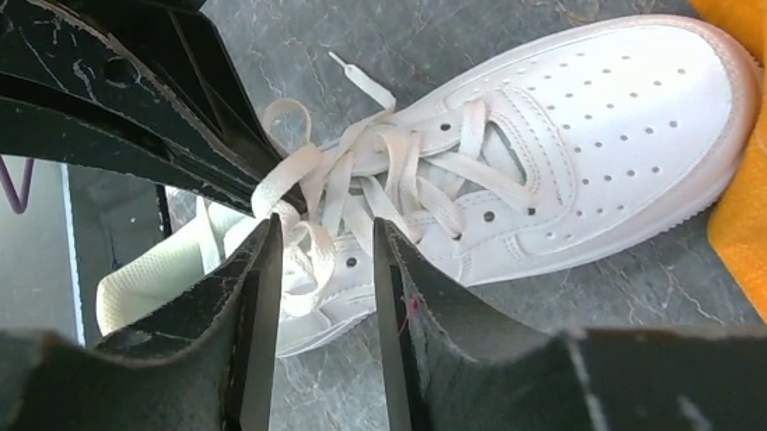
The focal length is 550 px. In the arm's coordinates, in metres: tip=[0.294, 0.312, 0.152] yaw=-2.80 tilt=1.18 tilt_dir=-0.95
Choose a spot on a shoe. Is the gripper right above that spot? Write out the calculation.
Shoe: at (594, 136)
Going straight down, the gripper lands at: (494, 255)
Offset right in the picture ≈ 0.058 m
Offset up in the picture ≈ 0.036 m
Picture right, in the arm's axes = (cos(yaw), sin(yaw)) = (cos(-2.80), sin(-2.80)) = (-0.942, -0.335)
Picture up, in the arm's axes = (-sin(yaw), cos(yaw)) = (0.335, -0.942)
Move = offset right × picture right + offset up × picture up = 0.058 × (-0.942, -0.335) + 0.036 × (0.335, -0.942) = (-0.043, -0.053) m
Goal = tip + move = (0.294, 0.312) + (-0.043, -0.053) = (0.251, 0.259) m
Distance to move = √((-0.043)² + (-0.053)²) = 0.068 m
Lined up (within 0.02 m)? 0.068 ≥ 0.02, so no
